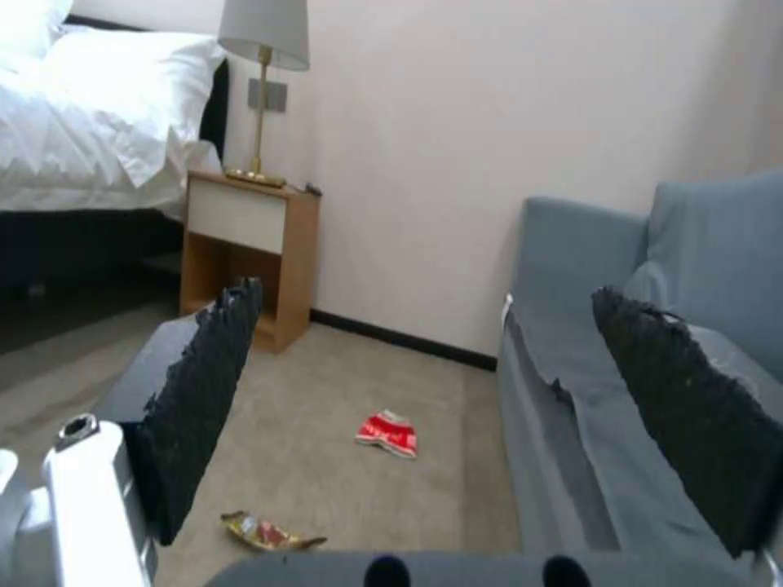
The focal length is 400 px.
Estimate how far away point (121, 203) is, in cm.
117.6
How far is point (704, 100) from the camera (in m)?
1.477
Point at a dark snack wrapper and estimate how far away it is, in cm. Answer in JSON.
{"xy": [269, 532], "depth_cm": 75.0}
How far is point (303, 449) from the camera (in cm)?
101.2
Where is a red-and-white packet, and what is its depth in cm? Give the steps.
Pixel: (388, 433)
Opposite edges: (363, 422), (416, 441)
Apparent size = √((416 - 363)² + (441 - 422)²) = 56 px
Actual size ≈ 15.8 cm
Depth = focal length × actual size / apparent size = 400 × 15.8 / 56 = 112.9 cm
